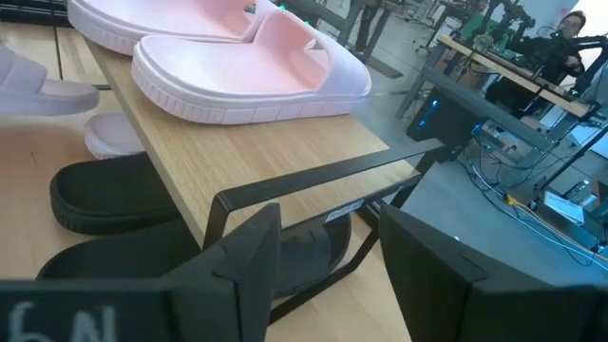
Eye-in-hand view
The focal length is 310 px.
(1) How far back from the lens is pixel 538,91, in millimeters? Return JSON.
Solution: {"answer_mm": 2504}
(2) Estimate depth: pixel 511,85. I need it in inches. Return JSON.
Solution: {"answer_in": 108.8}
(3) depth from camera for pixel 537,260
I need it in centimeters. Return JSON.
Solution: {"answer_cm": 223.6}
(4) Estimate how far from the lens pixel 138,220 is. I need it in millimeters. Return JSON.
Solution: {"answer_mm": 287}
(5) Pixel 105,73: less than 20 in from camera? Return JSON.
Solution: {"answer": true}
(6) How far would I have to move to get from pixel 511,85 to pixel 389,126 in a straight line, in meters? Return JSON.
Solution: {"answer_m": 1.112}
